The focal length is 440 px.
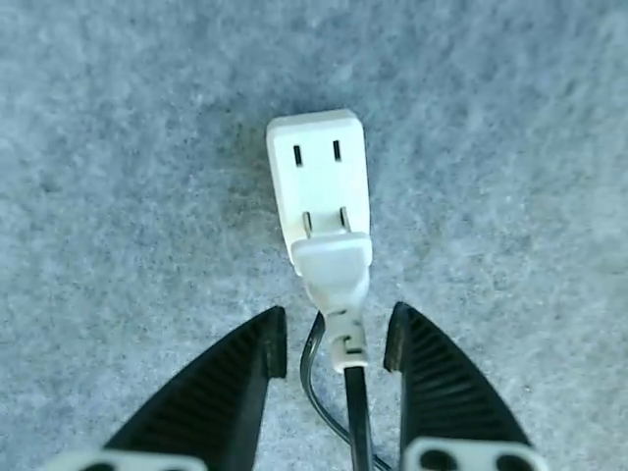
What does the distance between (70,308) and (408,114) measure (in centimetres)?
14.0

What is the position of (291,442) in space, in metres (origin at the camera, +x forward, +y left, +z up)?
(0.201, 0.015, -0.093)

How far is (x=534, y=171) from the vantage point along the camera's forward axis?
0.173 meters

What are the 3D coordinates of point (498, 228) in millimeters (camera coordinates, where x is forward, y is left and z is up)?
(178, -70, 3)

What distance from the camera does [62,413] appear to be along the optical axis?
0.177 metres

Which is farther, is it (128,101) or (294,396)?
(294,396)

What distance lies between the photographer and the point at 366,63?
5.87 inches

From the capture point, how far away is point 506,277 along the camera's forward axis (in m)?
0.187

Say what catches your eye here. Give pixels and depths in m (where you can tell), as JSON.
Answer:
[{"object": "white outlet socket", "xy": [319, 181], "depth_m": 0.146}, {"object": "loose white plug", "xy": [334, 270]}]

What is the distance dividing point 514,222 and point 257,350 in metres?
0.122

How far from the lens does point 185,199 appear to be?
153 mm

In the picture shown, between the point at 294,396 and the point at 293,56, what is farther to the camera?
the point at 294,396

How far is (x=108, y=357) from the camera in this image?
0.171m

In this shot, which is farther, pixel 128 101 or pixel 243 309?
pixel 243 309

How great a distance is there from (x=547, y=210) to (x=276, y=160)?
0.370 ft

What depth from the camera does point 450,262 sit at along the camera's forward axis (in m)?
0.179

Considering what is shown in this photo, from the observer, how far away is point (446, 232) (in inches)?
6.87

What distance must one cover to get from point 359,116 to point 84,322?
12.5 centimetres
